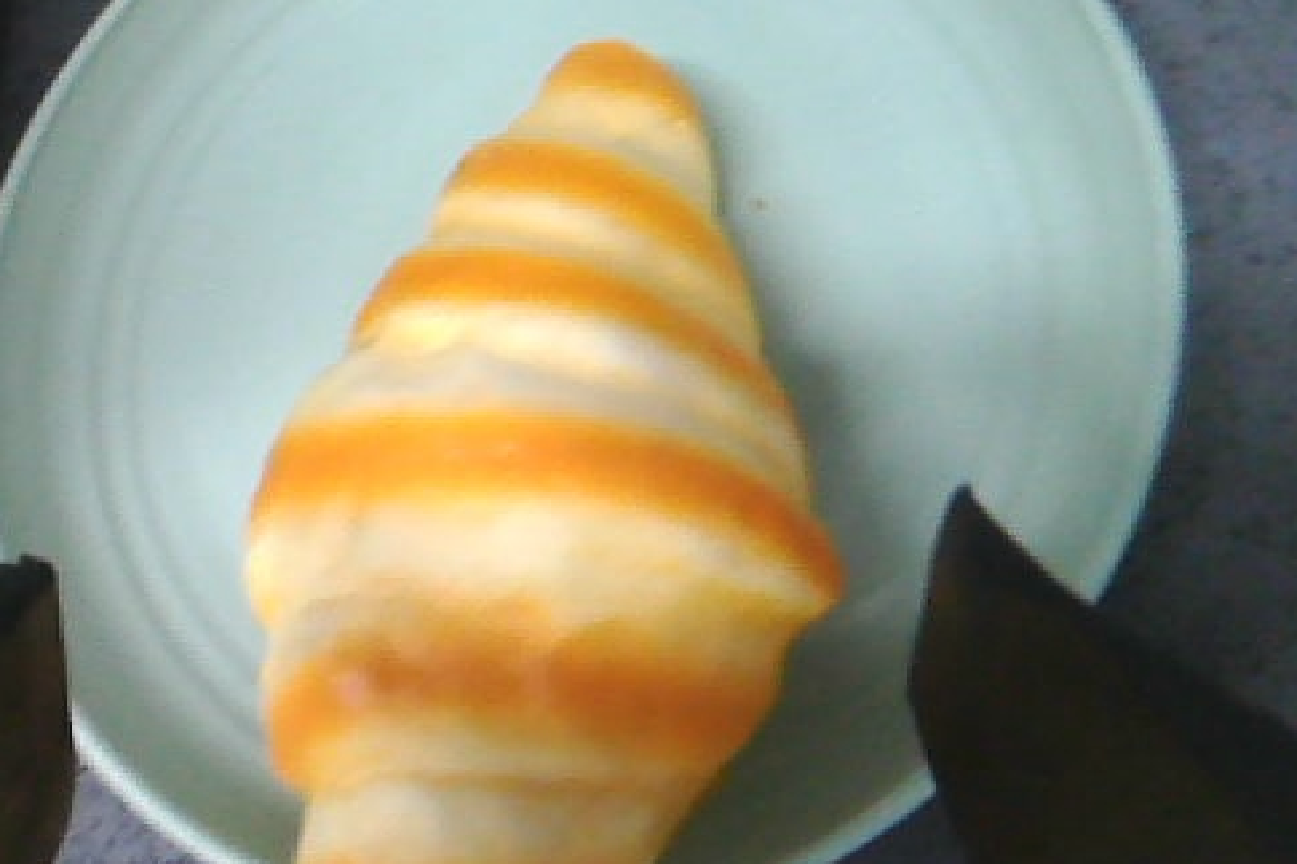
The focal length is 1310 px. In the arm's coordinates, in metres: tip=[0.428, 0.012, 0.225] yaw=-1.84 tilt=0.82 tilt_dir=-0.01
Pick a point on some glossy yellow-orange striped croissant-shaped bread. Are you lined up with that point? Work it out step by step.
Glossy yellow-orange striped croissant-shaped bread: pixel (533, 536)
Where the gripper would land if lowered straight down: (599, 715)
Offset right in the image ≈ -0.006 m
Offset up in the image ≈ 0.020 m
Image right, in the arm's axes = (cos(yaw), sin(yaw)) = (cos(-1.84), sin(-1.84)) = (-0.266, -0.964)
Image up, in the arm's axes = (-sin(yaw), cos(yaw)) = (0.964, -0.266)
Move = offset right * image right + offset up * image up = -0.006 * (-0.266, -0.964) + 0.020 * (0.964, -0.266) = (0.021, 0.000) m
Target = tip + move = (0.428, 0.012) + (0.021, 0.000) = (0.449, 0.012) m
Length of the move = sqrt(0.021^2 + 0.000^2) = 0.021 m
Lined up (within 0.02 m)? 0.021 >= 0.02, so no
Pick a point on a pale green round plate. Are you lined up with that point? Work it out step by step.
Pale green round plate: pixel (950, 54)
Where the gripper would land if lowered straight down: (599, 715)
Offset right in the image ≈ 0.059 m
Offset up in the image ≈ 0.109 m
Image right, in the arm's axes = (cos(yaw), sin(yaw)) = (cos(-1.84), sin(-1.84)) = (-0.266, -0.964)
Image up, in the arm's axes = (-sin(yaw), cos(yaw)) = (0.964, -0.266)
Move = offset right * image right + offset up * image up = 0.059 * (-0.266, -0.964) + 0.109 * (0.964, -0.266) = (0.089, -0.086) m
Target = tip + move = (0.428, 0.012) + (0.089, -0.086) = (0.517, -0.074) m
Length of the move = sqrt(0.089^2 + (-0.086)^2) = 0.124 m
Lined up (within 0.02 m)? 0.124 >= 0.02, so no
